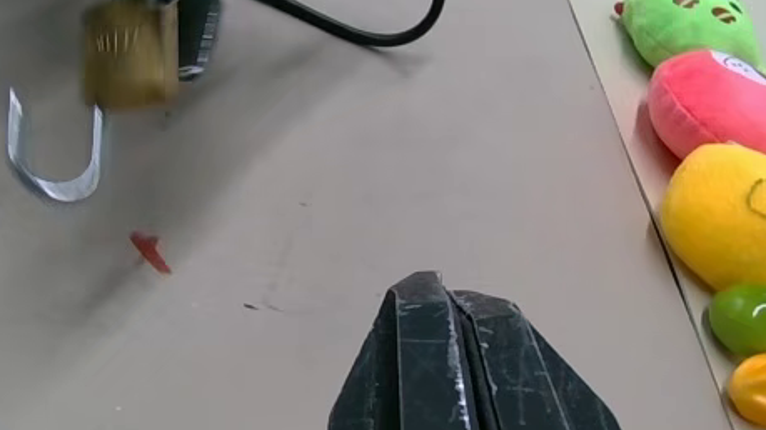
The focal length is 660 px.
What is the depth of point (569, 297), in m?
0.259
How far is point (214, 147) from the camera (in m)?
0.224
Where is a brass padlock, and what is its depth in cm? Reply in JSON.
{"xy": [132, 39], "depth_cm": 14.0}
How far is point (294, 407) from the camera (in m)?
0.183
